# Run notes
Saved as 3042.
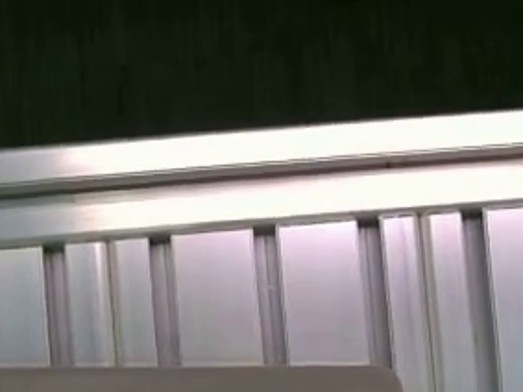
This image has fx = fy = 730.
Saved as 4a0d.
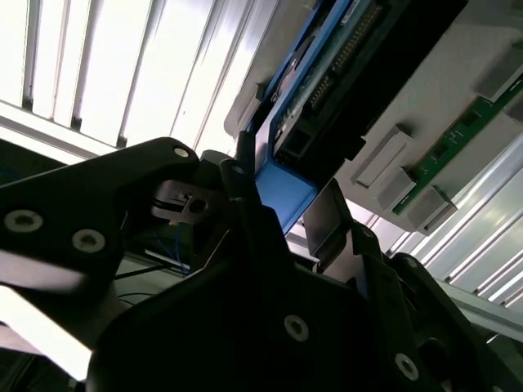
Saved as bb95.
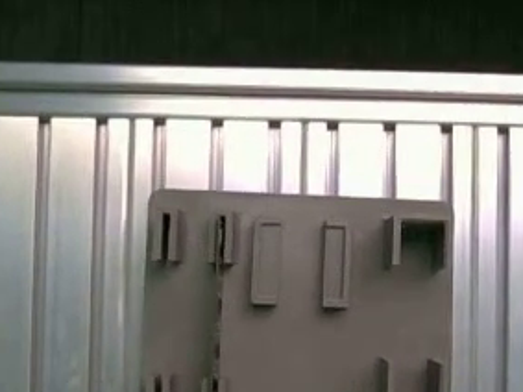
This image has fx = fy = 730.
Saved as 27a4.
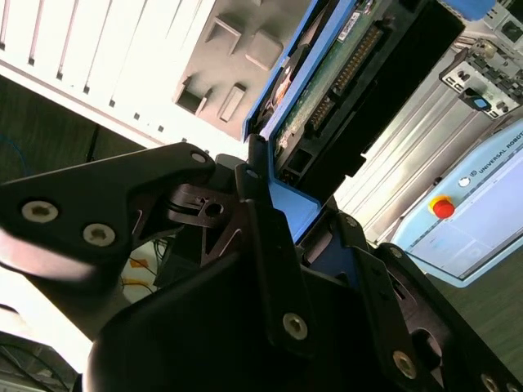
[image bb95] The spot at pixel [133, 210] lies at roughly 50.7 cm from the camera.
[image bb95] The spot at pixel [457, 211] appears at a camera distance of 50.1 cm.
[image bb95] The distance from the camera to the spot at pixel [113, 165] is 51.2 cm.
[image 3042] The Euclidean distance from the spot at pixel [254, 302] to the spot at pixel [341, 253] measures 3.8 cm.
